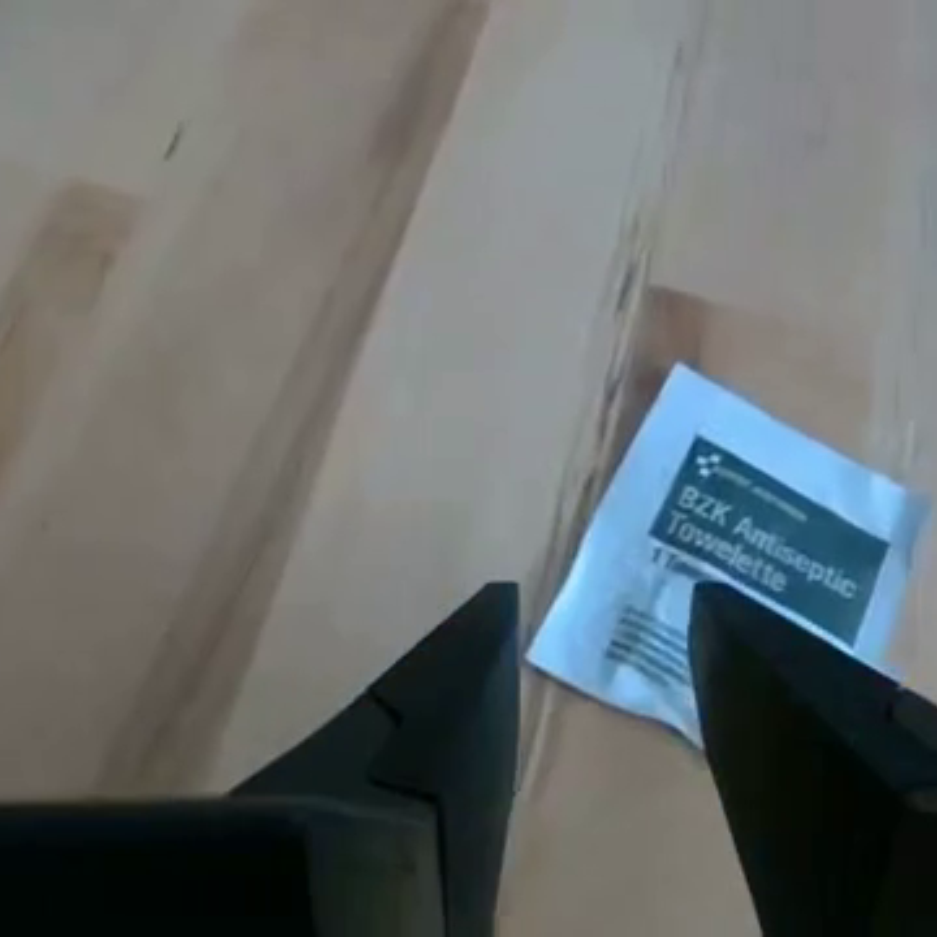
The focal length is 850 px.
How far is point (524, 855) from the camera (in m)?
0.113
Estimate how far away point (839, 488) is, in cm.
14.0
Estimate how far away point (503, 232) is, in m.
0.153
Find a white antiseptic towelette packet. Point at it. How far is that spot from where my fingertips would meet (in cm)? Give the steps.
Where the fingertips would meet: at (613, 614), depth ≈ 10.9 cm
White antiseptic towelette packet: at (745, 553), depth ≈ 13.3 cm
Ahead = object depth − fingertip depth = 13.3 − 10.9 = 2.4 cm
Right of the fingertips ≈ 2.3 cm
Down from the fingertips ≈ -0.6 cm
Distance = √(ahead² + right² + down²) = √(2.4² + 2.3² + (-0.6)²) = 3.4 cm
